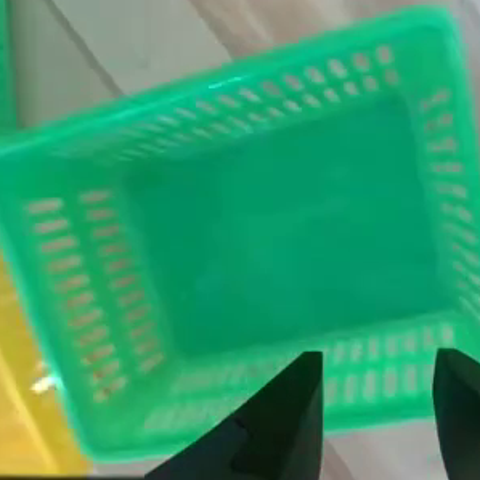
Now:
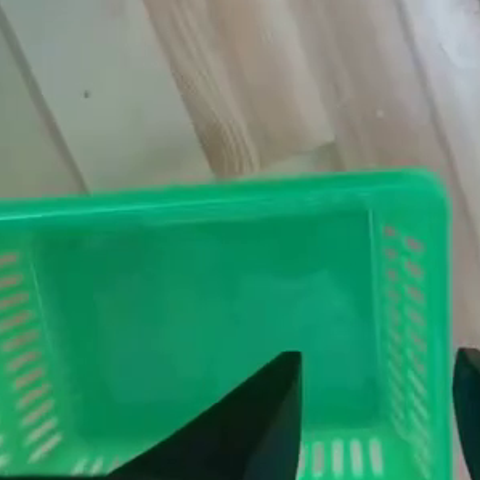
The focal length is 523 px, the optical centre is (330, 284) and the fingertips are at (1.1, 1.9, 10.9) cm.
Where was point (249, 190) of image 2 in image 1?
[265, 61]
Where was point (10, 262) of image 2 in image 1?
[103, 199]
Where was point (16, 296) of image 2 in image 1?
[114, 227]
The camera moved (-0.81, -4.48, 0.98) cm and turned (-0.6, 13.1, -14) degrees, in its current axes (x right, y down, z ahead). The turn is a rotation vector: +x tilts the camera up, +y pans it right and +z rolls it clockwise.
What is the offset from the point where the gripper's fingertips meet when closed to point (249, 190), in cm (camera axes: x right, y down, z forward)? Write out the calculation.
Same point in image 1: (265, 61)
Lens distortion: small
With the camera's turn undone = (265, 61) rotated by (0.6, -13.1, 14) degrees = (200, 20)
Shift in y = 20 - 190 = -170 px
Pixels from centre = 20 - 284 = -264 px
Depth = (focal length × move down - pixels from centre × move ahead) / shift = (523 × (-4.48) - (-264) × 0.98) / (-170) = (-2343.04 - (-258.72)) / (-170) = -2084.32 / (-170) = 12.3 cm
Right of the camera = (x - centre x) × depth / focal length = (249 - 330) × 12.3 / 523 = -1.9 cm
Down from the camera = (y - centre y) × depth / focal length = (190 - 284) × 12.3 / 523 = -2.2 cm
Offset = (right, down, depth) - fingertips = (-1.9, -2.2, 12.3) - (1.1, 1.9, 10.9) = (-3.0, -4.1, 1.4) cm
Between the fingers? no
